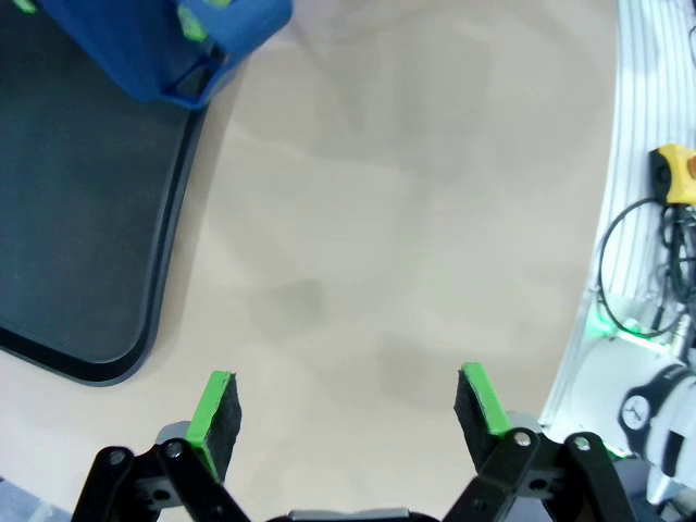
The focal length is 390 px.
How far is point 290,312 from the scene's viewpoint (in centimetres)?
25.8

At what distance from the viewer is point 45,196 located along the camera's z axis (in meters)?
0.22

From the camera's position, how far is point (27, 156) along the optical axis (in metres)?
0.22

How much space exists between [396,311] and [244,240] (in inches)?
4.43

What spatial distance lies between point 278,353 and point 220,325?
4.4cm

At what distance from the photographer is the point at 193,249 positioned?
0.806 feet

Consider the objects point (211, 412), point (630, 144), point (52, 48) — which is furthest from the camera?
point (630, 144)

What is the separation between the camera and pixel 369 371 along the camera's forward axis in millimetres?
270

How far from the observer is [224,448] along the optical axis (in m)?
0.11

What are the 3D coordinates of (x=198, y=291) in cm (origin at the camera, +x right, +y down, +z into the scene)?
(-9.8, 1.6, 24.9)

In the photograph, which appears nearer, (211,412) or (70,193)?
(211,412)

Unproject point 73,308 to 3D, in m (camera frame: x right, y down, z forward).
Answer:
(-0.197, 0.029, 0.236)

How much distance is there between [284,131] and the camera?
0.24 metres

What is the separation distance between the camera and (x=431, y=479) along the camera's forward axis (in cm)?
28.7

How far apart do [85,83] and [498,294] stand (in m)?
0.34

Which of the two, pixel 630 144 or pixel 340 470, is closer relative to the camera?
pixel 340 470

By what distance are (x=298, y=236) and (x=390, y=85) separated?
0.12m

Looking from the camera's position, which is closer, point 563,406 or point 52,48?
point 52,48

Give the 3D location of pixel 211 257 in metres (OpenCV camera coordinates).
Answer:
(-0.088, -0.007, 0.248)

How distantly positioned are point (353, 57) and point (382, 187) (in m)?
0.09

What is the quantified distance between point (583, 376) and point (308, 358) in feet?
1.24

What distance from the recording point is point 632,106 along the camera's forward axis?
421mm

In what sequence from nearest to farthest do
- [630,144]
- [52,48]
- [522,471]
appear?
1. [522,471]
2. [52,48]
3. [630,144]
